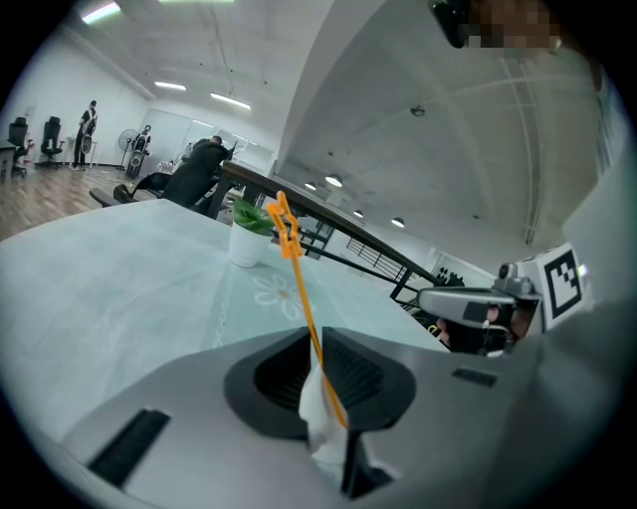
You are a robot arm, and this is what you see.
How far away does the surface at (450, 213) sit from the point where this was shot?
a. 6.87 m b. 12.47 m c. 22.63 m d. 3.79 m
d. 3.79 m
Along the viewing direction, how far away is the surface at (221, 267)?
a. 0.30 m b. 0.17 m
a. 0.30 m
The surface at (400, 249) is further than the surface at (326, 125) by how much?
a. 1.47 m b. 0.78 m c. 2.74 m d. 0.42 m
c. 2.74 m
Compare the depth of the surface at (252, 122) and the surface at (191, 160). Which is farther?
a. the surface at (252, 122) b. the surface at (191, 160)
a. the surface at (252, 122)
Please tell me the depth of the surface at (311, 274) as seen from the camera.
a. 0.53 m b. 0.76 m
a. 0.53 m
